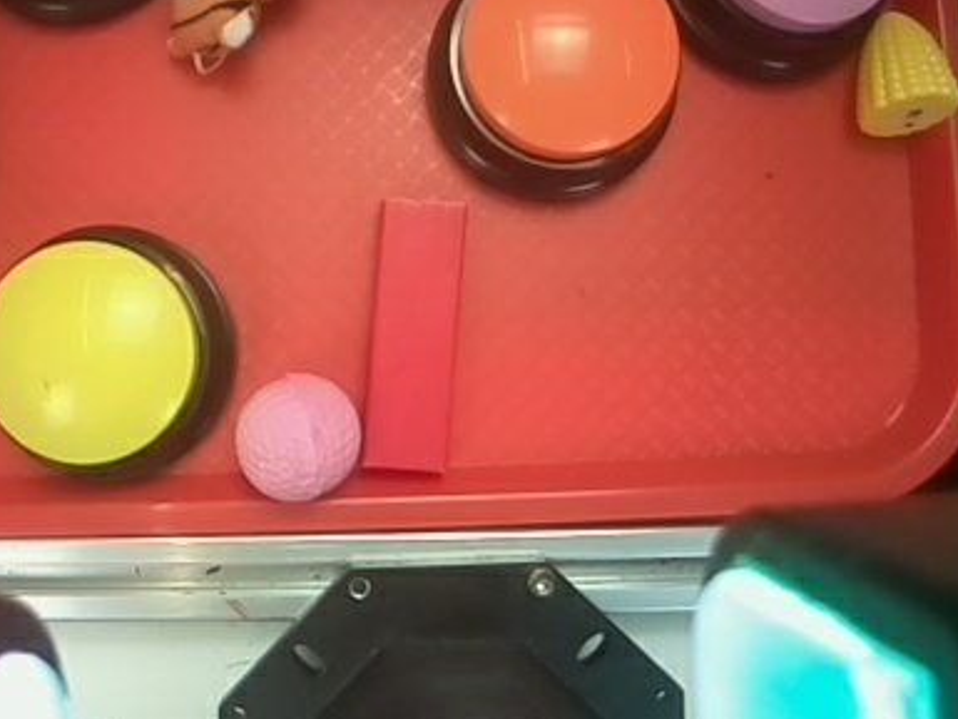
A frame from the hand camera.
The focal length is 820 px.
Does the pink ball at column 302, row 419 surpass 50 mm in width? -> nope
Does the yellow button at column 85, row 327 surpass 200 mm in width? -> nope
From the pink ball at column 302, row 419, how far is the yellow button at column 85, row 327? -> 7.2 cm
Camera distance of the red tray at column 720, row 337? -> 28.2 cm
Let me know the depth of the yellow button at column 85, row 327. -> 24.8 cm
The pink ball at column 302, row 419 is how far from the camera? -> 25.0 cm
